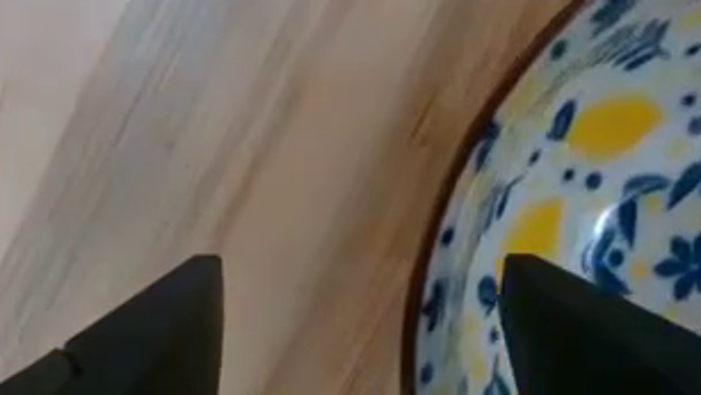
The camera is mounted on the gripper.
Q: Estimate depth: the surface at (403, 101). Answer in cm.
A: 14.6 cm from the camera.
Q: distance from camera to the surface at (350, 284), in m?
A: I'd estimate 0.151 m.
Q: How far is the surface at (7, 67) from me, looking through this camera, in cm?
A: Its depth is about 14.0 cm.
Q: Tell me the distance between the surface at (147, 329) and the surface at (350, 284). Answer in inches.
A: About 3.0 in apart.
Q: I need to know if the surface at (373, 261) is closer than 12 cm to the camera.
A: Nope.
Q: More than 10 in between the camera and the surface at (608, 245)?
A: Nope.
